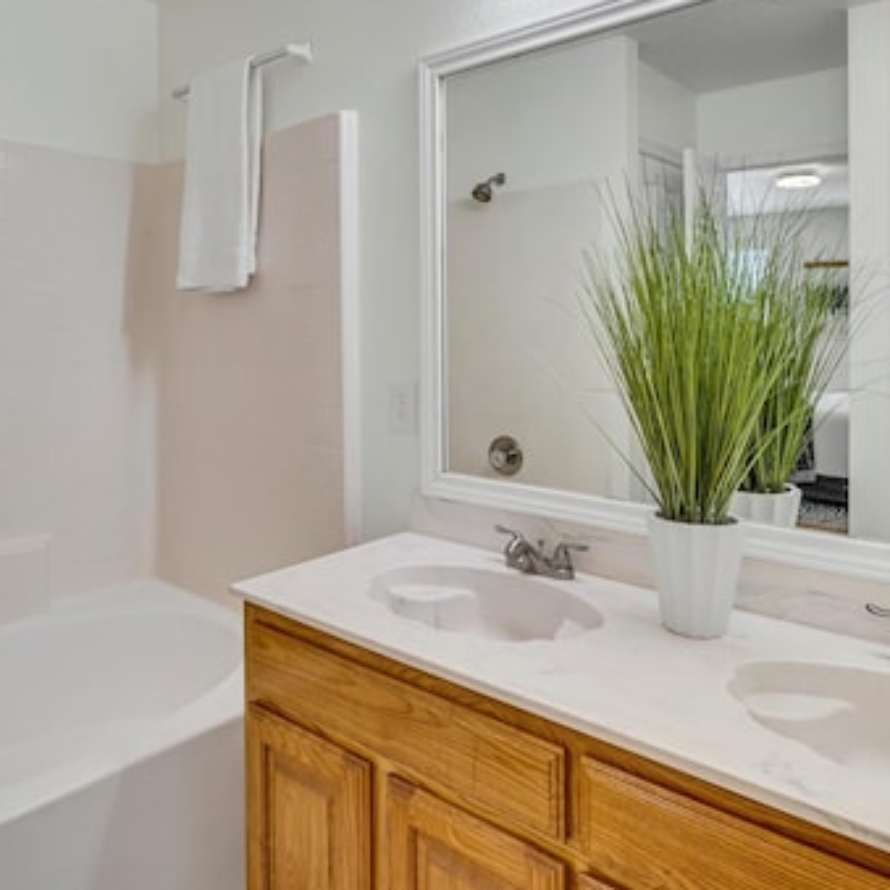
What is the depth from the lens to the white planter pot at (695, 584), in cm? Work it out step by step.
Edges: (696, 523), (696, 640)
Physical span across the line of sight ~ 17.8 cm
Span in the image = 640 - 523 = 117 px
Focal length ~ 780 px
Distance from the camera = focal length * physical span / span in the image = 780 * 17.8 / 117 = 118.7 cm
